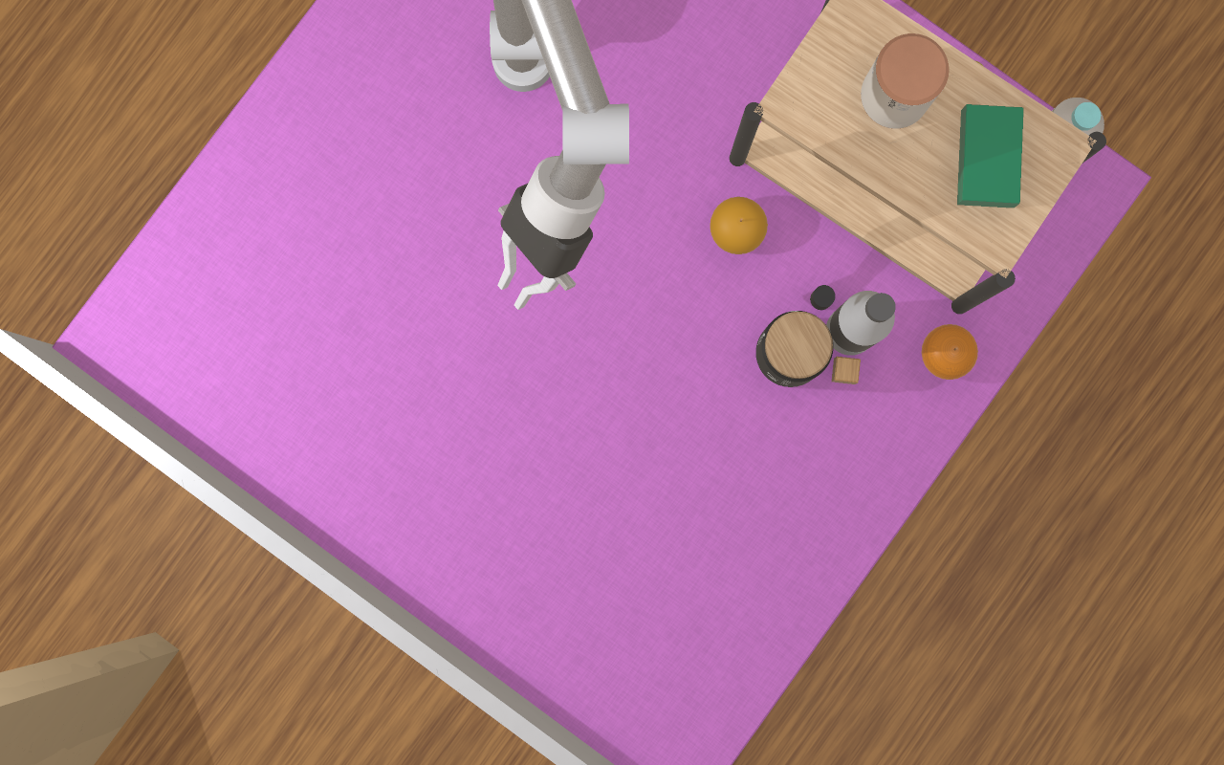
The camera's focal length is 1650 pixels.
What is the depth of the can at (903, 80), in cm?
165.0
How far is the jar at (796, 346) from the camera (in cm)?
192.2
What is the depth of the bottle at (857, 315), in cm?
180.9
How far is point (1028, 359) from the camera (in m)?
2.598
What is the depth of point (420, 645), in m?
1.815
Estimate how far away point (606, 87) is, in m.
2.014
